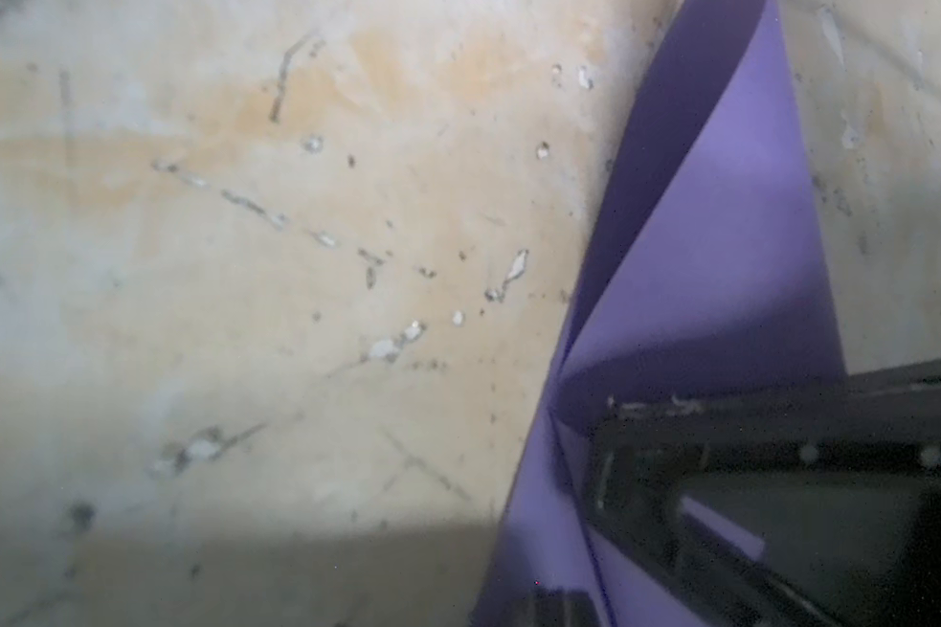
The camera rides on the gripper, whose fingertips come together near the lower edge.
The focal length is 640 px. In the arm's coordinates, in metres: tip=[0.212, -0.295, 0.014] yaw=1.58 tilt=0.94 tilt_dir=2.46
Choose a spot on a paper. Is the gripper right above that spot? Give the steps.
Paper: pixel (699, 306)
Where the gripper would land: (528, 609)
Gap right in the image ≈ 0.024 m
Gap up in the image ≈ 0.045 m
Image right, in the arm's axes = (cos(yaw), sin(yaw)) = (cos(1.58), sin(1.58)) = (-0.009, 1.000)
Image up, in the arm's axes = (-sin(yaw), cos(yaw)) = (-1.000, -0.009)
Move = gap right * image right + gap up * image up = 0.024 * (-0.009, 1.000) + 0.045 * (-1.000, -0.009) = (-0.045, 0.024) m
Target = tip + move = (0.212, -0.295) + (-0.045, 0.024) = (0.167, -0.271) m
Distance to move = sqrt((-0.045)^2 + 0.024^2) = 0.051 m
Lined up (within 0.02 m)? 0.051 >= 0.02, so no
